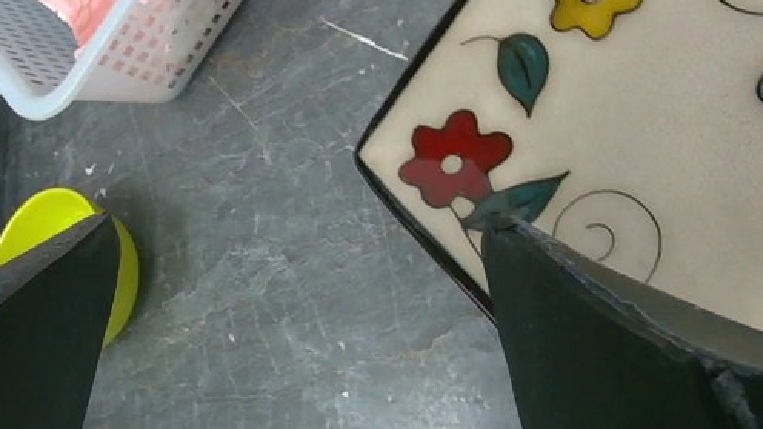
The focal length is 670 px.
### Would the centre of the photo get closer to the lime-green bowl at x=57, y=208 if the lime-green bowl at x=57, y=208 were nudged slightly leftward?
no

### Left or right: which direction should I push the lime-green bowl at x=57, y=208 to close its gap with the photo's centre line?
right

